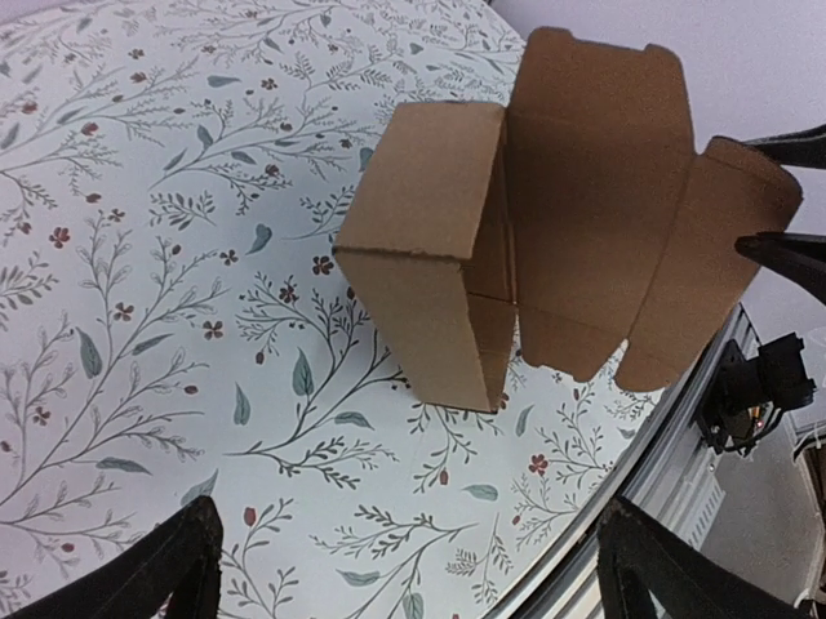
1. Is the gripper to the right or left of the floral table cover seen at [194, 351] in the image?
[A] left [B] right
B
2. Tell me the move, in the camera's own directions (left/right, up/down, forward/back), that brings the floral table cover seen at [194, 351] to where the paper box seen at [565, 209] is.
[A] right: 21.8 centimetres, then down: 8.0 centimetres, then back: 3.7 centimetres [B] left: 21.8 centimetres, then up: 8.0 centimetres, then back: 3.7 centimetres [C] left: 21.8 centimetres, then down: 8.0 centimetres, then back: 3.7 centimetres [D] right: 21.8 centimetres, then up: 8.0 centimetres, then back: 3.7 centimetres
D
